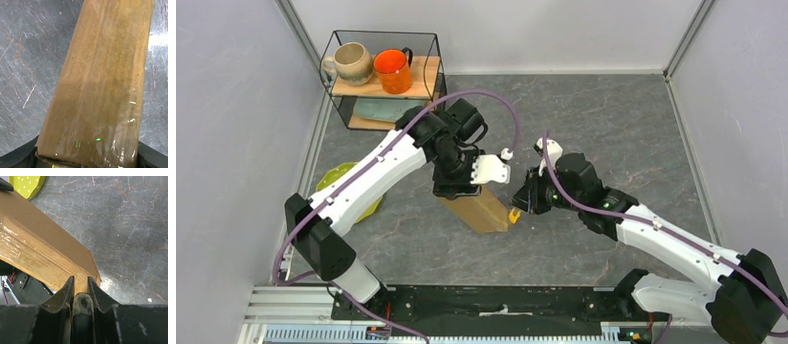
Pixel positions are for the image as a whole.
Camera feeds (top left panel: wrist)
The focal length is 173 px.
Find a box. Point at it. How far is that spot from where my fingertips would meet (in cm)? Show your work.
Where the fingertips would meet: pixel (85, 127), depth ≈ 14.9 cm
Box: pixel (102, 88), depth ≈ 9.3 cm
Ahead = object depth - fingertip depth = 9.3 - 14.9 = -5.6 cm
Right of the fingertips ≈ 1.0 cm
Down from the fingertips ≈ -2.8 cm
Total distance = sqrt(ahead^2 + right^2 + down^2) = sqrt((-5.6)^2 + 1.0^2 + (-2.8)^2) = 6.3 cm
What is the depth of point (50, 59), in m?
0.304
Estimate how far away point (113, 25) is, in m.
0.108
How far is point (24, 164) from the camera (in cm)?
7.3
